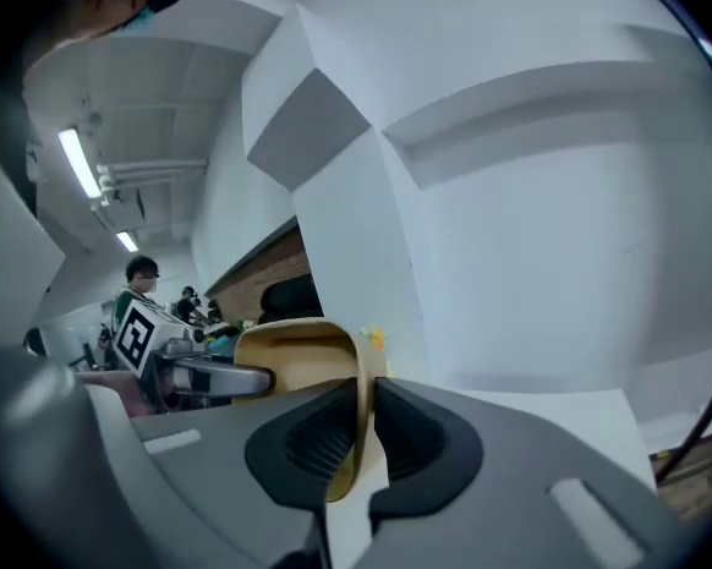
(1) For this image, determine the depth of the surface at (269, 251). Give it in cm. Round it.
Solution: about 132 cm
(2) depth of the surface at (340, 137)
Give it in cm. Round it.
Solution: about 44 cm
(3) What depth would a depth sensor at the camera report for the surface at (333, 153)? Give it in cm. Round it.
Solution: about 49 cm
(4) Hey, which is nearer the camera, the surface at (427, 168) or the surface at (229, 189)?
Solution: the surface at (427, 168)
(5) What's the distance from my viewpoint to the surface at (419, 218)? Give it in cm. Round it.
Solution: about 49 cm
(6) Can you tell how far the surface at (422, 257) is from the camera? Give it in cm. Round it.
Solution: about 47 cm
